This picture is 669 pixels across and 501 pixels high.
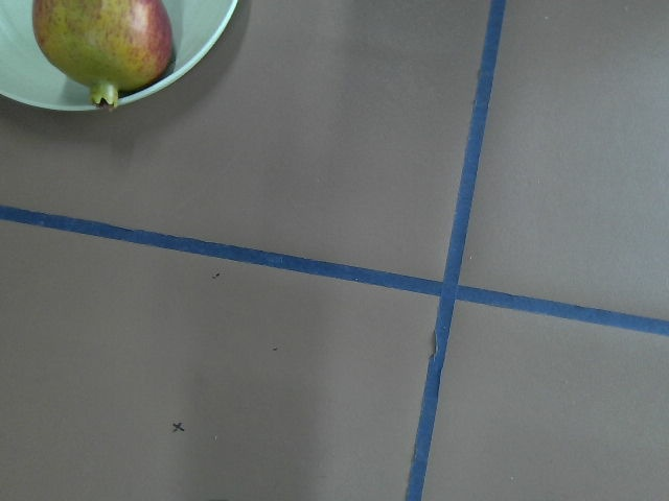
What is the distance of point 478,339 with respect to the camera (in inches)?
12.93

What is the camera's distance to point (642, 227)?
0.328 meters

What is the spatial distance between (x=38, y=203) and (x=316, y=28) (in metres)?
0.232

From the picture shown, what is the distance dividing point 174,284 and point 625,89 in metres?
0.340

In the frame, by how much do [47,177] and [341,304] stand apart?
0.226m

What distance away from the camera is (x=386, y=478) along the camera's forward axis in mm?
327

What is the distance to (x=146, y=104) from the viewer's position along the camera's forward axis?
34.1 centimetres

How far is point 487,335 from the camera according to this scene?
32.8cm

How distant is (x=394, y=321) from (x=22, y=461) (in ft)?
0.907

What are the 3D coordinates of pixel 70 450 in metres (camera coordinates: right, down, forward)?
(-0.184, 0.140, 0.334)

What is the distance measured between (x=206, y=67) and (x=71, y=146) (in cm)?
11.1

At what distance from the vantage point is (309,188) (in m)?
0.336

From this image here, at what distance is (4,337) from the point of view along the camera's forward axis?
33.8cm

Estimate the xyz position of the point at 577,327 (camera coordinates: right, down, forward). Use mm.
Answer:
(164, 53, 327)

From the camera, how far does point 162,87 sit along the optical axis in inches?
12.34

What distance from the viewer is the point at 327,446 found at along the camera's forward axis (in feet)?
1.079

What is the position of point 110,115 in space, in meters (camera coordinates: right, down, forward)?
(-0.160, -0.095, 0.342)

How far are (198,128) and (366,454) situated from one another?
0.831 ft
